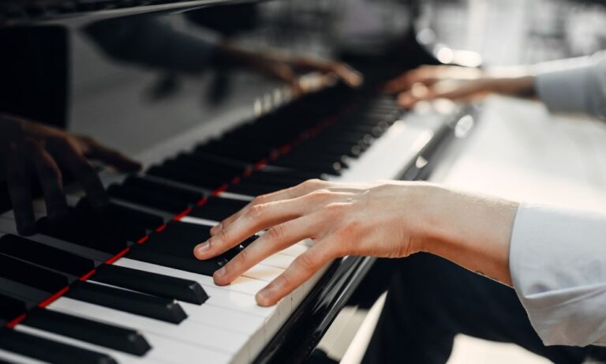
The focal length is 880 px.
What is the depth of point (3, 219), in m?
0.644
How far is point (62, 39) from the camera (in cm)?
68.3
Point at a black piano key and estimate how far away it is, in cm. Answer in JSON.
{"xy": [87, 330], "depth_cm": 57.0}
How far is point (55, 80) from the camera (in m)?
0.692
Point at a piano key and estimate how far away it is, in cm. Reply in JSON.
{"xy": [158, 326], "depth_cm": 58.3}
